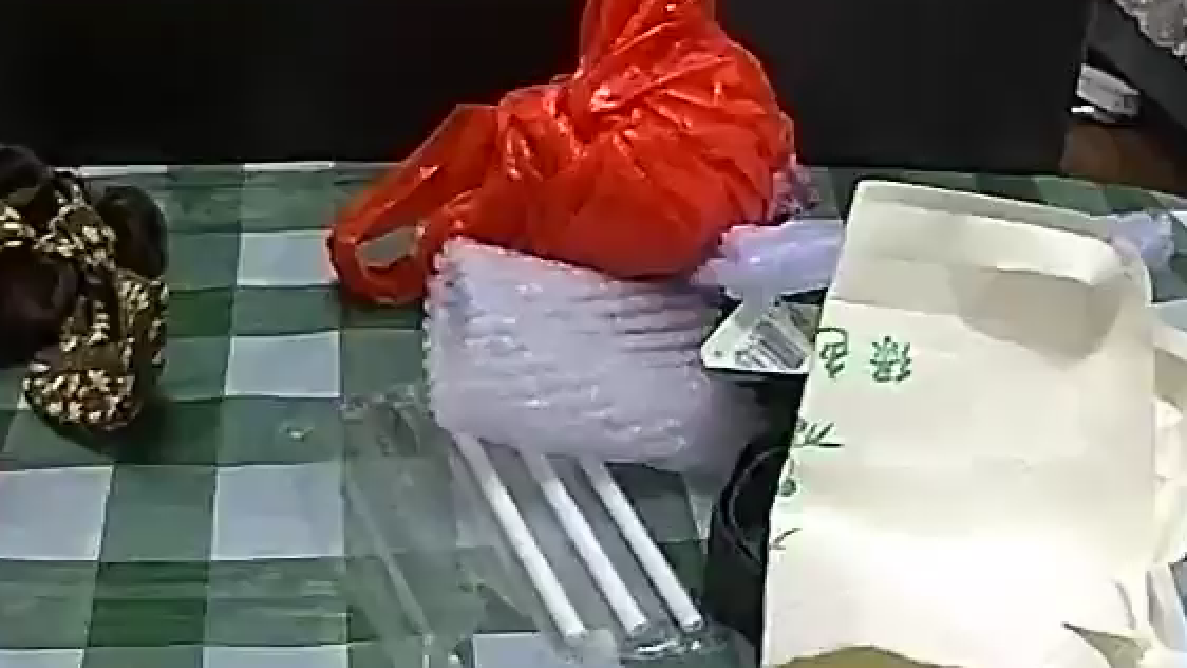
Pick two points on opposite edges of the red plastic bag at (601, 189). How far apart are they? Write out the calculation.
Physical span ≈ 6.9 cm
Opposite edges: (501, 100), (690, 269)
Apparent span = √((690 − 501)² + (269 − 100)²) = 254 px
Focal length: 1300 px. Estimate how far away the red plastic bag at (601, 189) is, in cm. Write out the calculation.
Distance = focal length × physical span / apparent span = 1300 × 6.9 / 254 = 35.3 cm
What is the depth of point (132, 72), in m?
0.425
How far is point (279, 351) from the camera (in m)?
0.364
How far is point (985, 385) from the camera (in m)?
0.271
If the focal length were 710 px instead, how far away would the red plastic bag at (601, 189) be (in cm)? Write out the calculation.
Distance = focal length × physical span / apparent span = 710 × 6.9 / 254 = 19.3 cm
